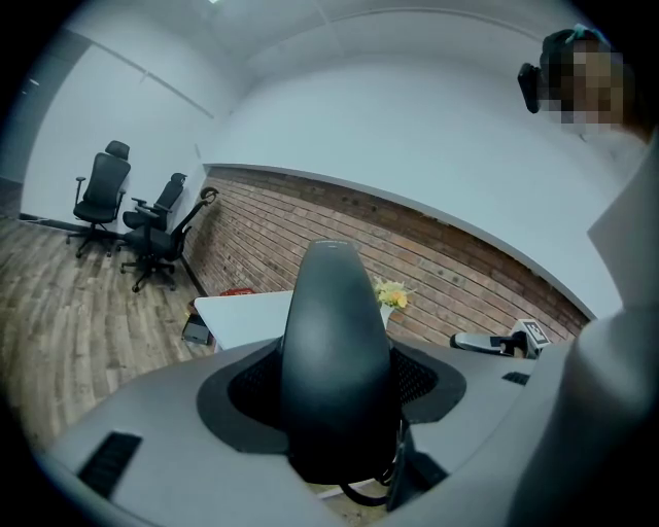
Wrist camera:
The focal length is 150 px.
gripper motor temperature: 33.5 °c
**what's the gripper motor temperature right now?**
33.5 °c

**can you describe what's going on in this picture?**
it's a wide fisheye view of a room with a wood-look floor, white upper walls and a brick lower wall. a few black office chairs stand on the left, and a white table with some yellow flowers is near the middle. a big dark piece of the gripper fills the foreground, and a person with a blurred face is at the upper right.

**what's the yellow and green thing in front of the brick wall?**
it's a bunch of flowers.

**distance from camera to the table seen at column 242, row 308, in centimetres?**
48.3

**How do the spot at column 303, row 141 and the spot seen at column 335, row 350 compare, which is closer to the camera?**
spot seen at column 335, row 350

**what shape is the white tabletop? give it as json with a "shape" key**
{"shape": "rectangular"}

